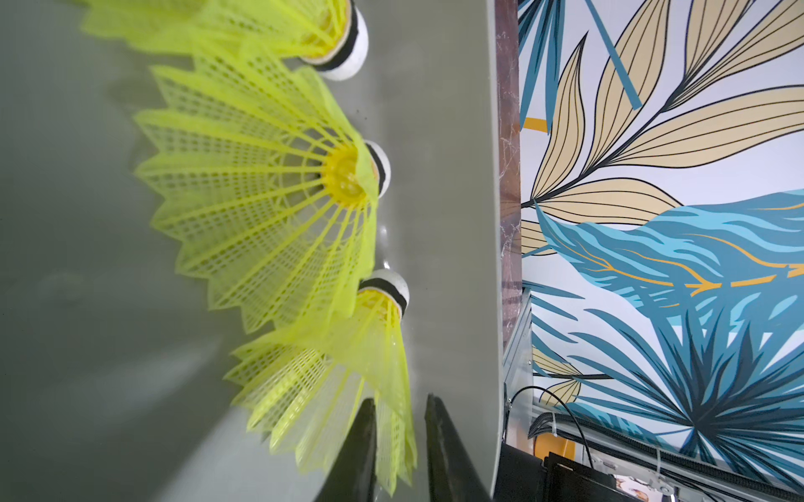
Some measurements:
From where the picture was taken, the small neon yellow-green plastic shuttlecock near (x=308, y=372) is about 11.8 cm away.
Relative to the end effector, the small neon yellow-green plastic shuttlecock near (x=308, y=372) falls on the left.
